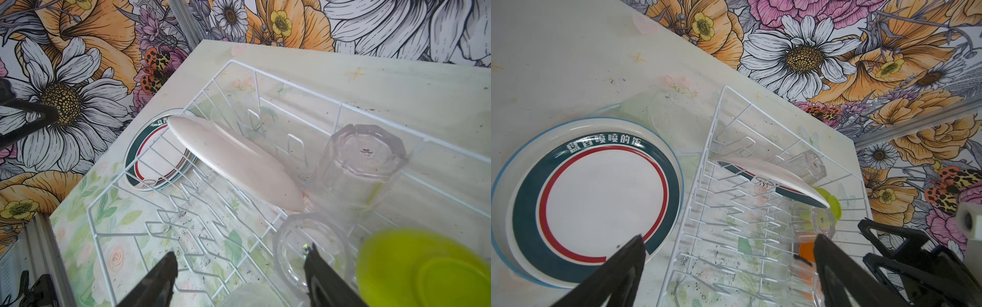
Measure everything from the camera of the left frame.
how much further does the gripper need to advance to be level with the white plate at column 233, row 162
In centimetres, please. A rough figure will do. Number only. 7
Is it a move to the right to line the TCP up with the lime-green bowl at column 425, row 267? Yes
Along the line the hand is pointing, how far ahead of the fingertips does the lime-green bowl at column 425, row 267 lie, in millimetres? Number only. 28
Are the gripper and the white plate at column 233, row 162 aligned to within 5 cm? Yes
